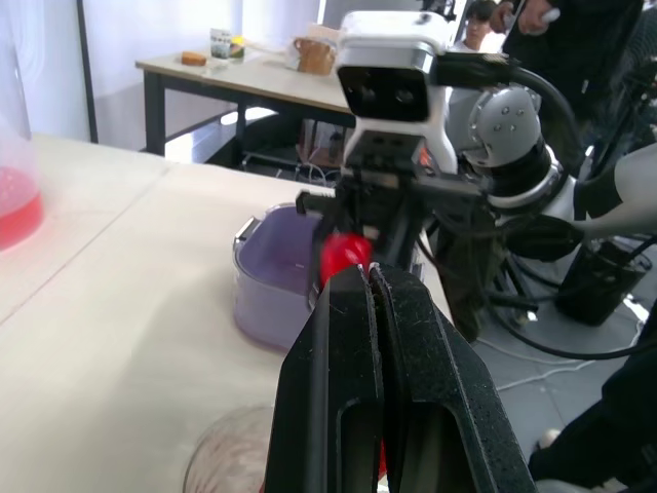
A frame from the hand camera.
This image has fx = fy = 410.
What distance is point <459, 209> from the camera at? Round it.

19 centimetres

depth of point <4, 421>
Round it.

26 centimetres

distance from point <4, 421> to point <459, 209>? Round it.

31 centimetres

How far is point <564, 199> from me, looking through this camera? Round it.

32 centimetres

